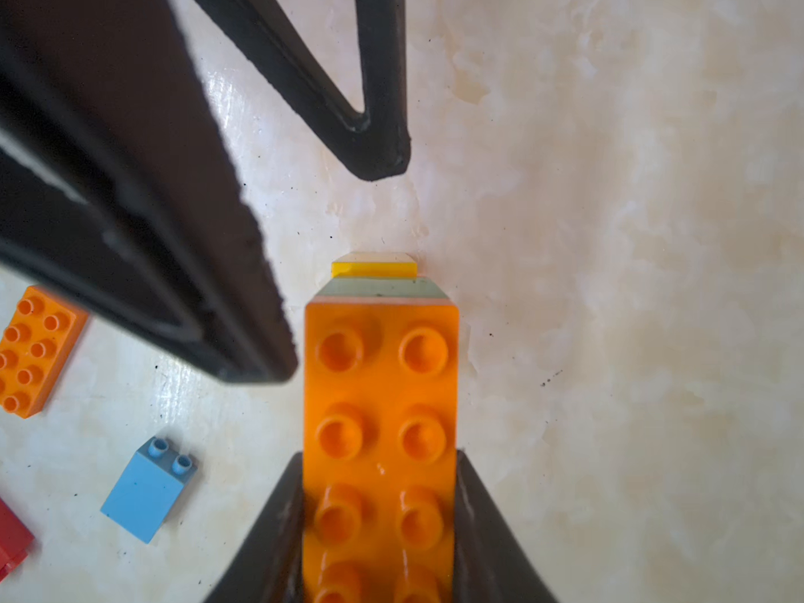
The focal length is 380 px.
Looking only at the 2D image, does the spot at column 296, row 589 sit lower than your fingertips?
Yes.
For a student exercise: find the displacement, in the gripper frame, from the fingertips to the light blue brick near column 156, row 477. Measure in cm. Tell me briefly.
12cm to the left, 11cm down and 7cm forward.
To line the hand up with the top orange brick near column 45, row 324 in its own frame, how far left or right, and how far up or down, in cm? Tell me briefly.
You'd move 18cm to the left and 4cm down.
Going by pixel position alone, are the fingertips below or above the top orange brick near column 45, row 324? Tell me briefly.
In the photo, the fingertips are below the top orange brick near column 45, row 324.
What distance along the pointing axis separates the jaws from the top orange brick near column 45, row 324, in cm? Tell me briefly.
I'd say 11cm.
